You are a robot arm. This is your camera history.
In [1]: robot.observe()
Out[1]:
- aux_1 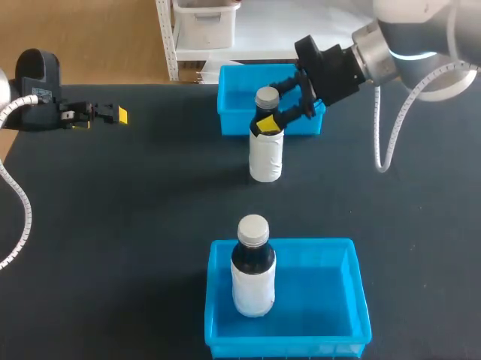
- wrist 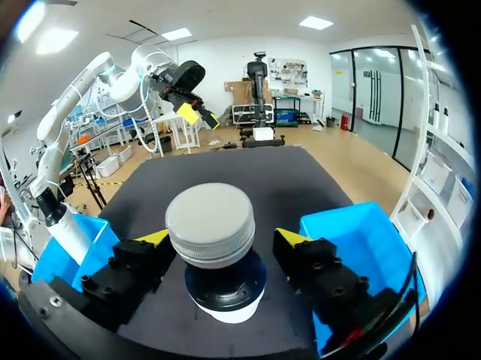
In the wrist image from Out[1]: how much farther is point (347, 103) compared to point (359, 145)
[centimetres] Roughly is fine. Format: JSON {"result_cm": 69}
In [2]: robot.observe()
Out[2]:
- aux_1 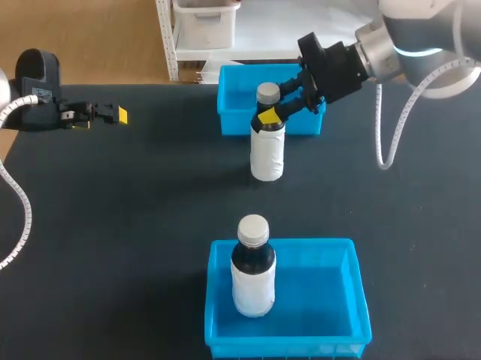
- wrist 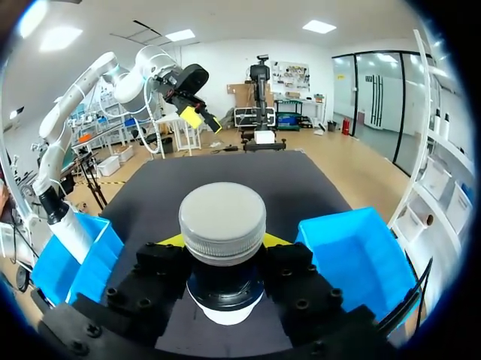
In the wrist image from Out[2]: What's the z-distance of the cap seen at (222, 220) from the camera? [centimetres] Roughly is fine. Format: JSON {"result_cm": 6}
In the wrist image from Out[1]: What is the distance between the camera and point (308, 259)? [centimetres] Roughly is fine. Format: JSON {"result_cm": 6}
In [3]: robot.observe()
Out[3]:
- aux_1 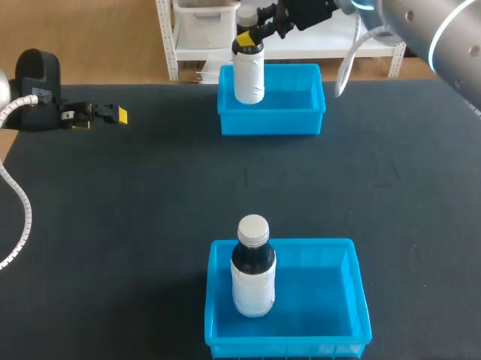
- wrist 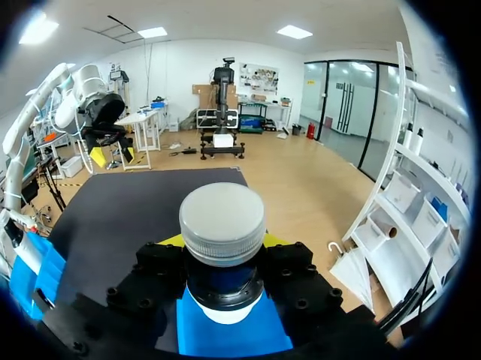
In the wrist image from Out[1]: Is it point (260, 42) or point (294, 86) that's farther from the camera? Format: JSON {"result": "point (294, 86)"}
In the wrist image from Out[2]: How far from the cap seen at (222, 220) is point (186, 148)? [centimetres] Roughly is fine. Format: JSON {"result_cm": 292}
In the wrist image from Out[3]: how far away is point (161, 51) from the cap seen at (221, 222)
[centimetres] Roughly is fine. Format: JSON {"result_cm": 448}
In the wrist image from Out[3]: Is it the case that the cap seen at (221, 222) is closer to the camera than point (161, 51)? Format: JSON {"result": true}
